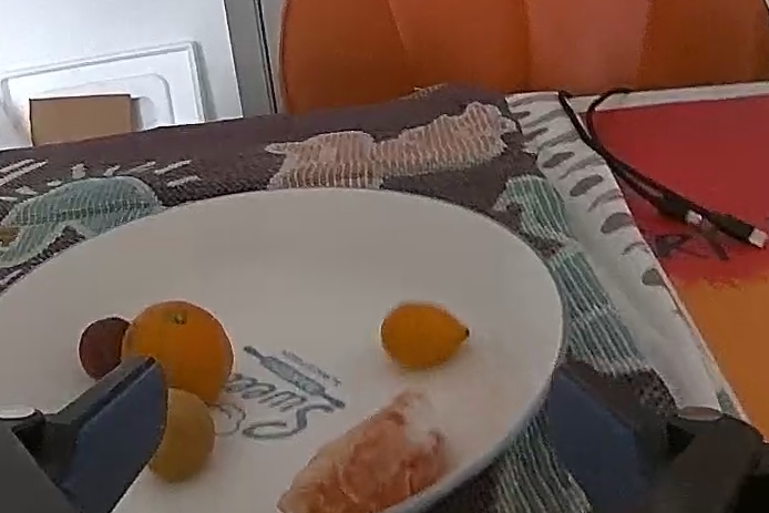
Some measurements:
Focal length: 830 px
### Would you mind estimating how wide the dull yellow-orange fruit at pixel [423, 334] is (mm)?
Roughly 24 millimetres

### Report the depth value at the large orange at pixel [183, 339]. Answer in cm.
Roughly 26.2 centimetres

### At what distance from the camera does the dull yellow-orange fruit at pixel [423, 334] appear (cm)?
Roughly 26.6 centimetres

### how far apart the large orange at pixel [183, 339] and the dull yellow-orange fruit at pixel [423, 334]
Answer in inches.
Roughly 3.1 inches

